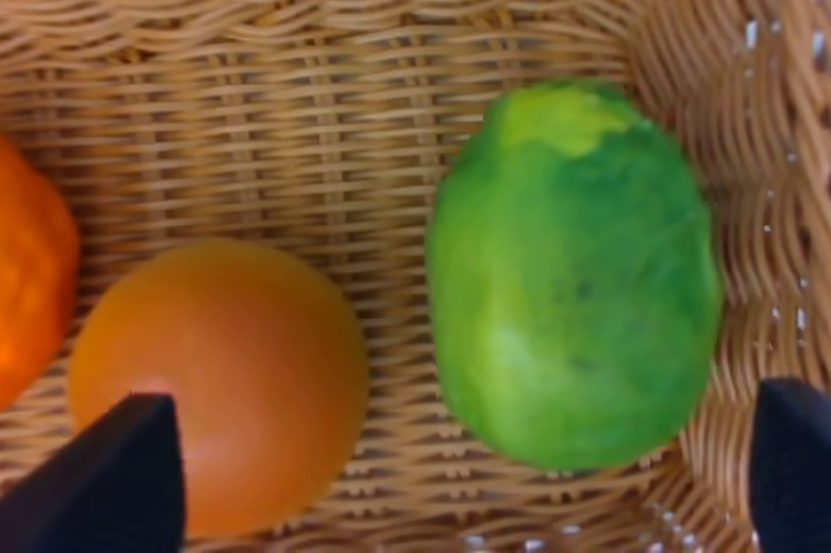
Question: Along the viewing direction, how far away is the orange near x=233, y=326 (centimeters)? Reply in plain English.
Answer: The distance between the lens and the orange near x=233, y=326 is 19.5cm.

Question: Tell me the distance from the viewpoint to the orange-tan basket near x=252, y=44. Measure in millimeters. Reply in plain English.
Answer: In this image, the depth of the orange-tan basket near x=252, y=44 is roughly 238mm.

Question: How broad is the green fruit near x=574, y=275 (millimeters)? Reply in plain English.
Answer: Measured across, the green fruit near x=574, y=275 comes to 63mm.

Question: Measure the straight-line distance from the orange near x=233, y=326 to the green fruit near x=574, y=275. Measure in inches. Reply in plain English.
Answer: The distance separating the orange near x=233, y=326 and the green fruit near x=574, y=275 is roughly 3.0in.

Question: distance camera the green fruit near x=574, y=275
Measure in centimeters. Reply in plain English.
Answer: The distance from the camera to the green fruit near x=574, y=275 is 18.0cm.

